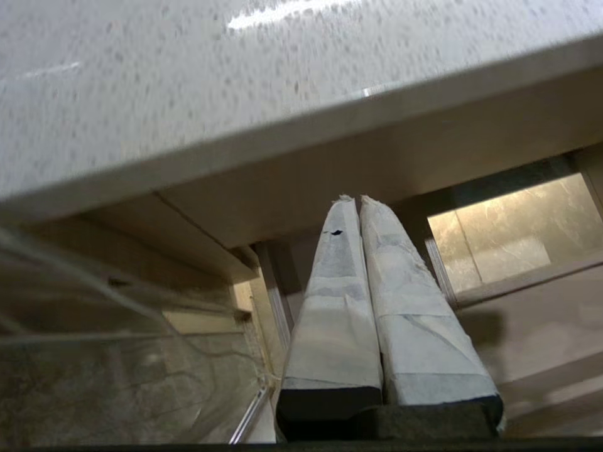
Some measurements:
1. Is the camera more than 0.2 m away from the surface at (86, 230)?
Yes.
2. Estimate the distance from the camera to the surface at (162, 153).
0.204 m.
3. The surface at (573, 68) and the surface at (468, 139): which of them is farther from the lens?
The surface at (468, 139).
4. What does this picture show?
Two gripper fingers wrapped in worn, pale tape point toward cabinetry beneath a speckled, light-coloured countertop.
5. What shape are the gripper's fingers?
Long and tapered, narrowing toward the tips
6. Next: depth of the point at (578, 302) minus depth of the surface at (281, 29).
0.489 m.
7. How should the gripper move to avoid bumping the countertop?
Keep the fingers below the countertop's edge and move slowly.
